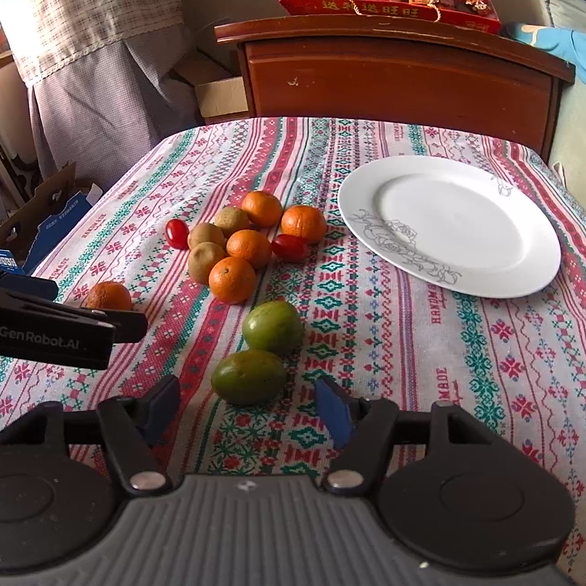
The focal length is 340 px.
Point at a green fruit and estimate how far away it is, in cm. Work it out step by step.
Position in the image: (249, 377)
Endpoints: (212, 386), (284, 369)
Apparent size = √((284 − 212)² + (386 − 369)²) = 74 px
True size ≈ 3.6 cm
Distance from the camera = focal length × true size / apparent size = 340 × 3.6 / 74 = 16.5 cm
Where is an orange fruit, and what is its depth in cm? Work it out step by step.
Position in the image: (231, 279)
Endpoints: (232, 256), (232, 304)
Apparent size = 304 − 256 = 48 px
True size ≈ 3.0 cm
Distance from the camera = focal length × true size / apparent size = 340 × 3.0 / 48 = 21.2 cm
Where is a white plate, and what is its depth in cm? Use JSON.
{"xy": [444, 220], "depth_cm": 23.9}
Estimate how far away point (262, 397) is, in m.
0.157
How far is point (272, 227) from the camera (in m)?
0.270
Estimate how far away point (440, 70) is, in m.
0.292
